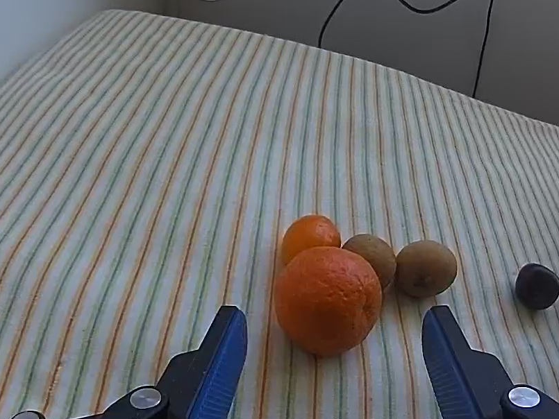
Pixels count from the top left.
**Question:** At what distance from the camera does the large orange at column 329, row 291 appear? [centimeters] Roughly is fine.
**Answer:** approximately 14 centimeters

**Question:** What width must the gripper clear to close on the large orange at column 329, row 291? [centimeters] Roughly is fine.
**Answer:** approximately 4 centimeters

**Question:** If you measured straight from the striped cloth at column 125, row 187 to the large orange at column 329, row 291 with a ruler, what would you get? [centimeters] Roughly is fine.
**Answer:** approximately 11 centimeters

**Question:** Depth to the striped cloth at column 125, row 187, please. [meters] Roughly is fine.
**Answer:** approximately 0.18 meters

